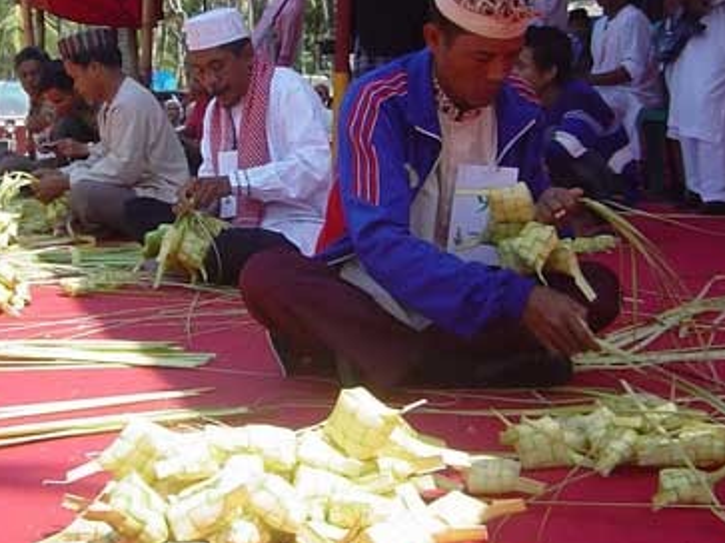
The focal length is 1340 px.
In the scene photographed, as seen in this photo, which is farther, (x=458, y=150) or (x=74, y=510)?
(x=458, y=150)

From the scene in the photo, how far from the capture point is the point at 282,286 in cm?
290

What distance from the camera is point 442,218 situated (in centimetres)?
296

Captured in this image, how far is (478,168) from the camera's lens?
292 centimetres

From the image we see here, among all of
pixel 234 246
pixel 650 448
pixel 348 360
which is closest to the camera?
pixel 650 448

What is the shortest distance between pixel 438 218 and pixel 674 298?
3.96 feet

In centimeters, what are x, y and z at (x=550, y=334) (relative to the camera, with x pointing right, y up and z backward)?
(34, -12, -249)

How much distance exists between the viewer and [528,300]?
8.27ft

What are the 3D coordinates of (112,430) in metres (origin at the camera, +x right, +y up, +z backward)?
(-0.50, -0.32, -2.68)

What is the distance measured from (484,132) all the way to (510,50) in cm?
25

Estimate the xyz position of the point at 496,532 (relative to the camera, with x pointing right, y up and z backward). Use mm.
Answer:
(206, -402, -2095)

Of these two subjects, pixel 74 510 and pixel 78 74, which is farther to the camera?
pixel 78 74

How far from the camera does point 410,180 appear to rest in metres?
2.85

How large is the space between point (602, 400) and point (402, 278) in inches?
20.5

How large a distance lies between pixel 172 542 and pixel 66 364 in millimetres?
1567

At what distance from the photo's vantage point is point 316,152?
14.7ft

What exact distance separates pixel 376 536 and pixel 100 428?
0.95 m

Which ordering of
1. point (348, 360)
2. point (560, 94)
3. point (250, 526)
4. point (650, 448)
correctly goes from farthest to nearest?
point (560, 94)
point (348, 360)
point (650, 448)
point (250, 526)

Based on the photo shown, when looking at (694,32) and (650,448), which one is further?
(694,32)

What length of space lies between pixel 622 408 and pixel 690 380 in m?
0.49

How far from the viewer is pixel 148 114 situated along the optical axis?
18.4ft

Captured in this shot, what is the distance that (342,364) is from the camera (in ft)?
9.41

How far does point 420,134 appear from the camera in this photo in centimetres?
282
